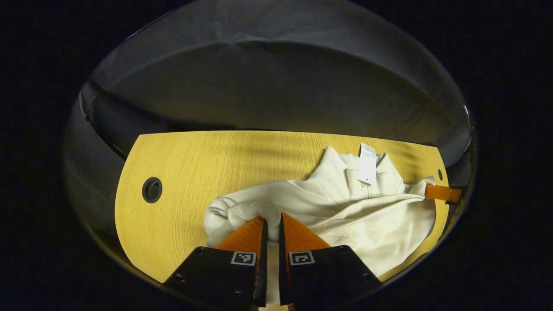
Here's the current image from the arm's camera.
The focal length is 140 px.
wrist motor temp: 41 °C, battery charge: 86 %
> Any idea how far the cream sweatshirt at (345, 207) is from point (317, 176)? A rough figure will do. Tell me briefly.
Roughly 7 cm.
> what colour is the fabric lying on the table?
The fabric is cream / off-white.
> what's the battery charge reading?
86 %
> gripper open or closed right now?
Slightly open, narrow gap between the fingers.
> which of point (349, 171) and point (299, 195) does the camera see from farther away
Tell me briefly.
Point (349, 171) is the more distant one.
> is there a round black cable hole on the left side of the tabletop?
Yes, near the left edge.
> How far does the camera sit from the cream sweatshirt at (345, 207)? A rough figure will do. Tell me briefly.
It's about 18 cm away.
